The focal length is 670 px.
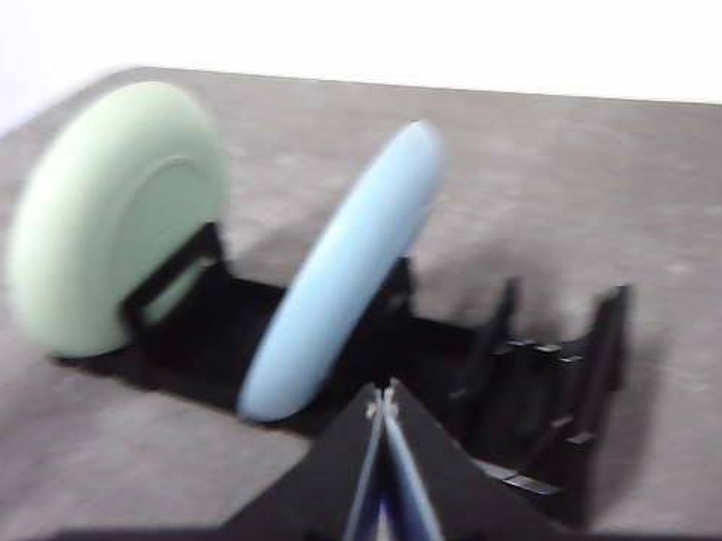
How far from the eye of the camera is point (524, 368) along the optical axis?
0.434m

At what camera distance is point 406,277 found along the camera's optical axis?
0.442m

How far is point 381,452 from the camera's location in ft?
0.366

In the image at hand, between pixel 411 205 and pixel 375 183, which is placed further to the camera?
pixel 411 205

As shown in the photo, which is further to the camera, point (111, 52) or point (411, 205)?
point (111, 52)

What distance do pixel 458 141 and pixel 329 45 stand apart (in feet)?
0.848

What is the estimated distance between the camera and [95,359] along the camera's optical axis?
0.497 m

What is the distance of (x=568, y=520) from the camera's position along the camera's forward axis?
0.350 meters

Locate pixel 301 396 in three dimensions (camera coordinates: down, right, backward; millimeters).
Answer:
(68, -32, -360)

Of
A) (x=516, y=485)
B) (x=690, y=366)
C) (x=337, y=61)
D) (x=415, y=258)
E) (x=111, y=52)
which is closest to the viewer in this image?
(x=516, y=485)

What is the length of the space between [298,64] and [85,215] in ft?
1.848

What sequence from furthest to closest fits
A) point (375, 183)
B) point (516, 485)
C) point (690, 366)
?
point (690, 366), point (516, 485), point (375, 183)

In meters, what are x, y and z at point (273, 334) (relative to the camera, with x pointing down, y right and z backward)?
(0.029, -0.040, -0.305)

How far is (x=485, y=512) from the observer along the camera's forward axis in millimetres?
83

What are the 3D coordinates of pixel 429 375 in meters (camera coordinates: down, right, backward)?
(0.070, 0.046, -0.444)

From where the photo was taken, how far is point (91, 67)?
42.20 inches

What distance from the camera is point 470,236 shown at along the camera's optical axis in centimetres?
56.9

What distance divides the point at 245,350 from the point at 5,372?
19.1 cm

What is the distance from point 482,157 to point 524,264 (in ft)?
0.572

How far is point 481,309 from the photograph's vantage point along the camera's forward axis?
19.59 inches

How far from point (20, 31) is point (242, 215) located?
674mm

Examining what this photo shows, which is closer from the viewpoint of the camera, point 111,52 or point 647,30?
point 647,30

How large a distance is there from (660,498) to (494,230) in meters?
0.270
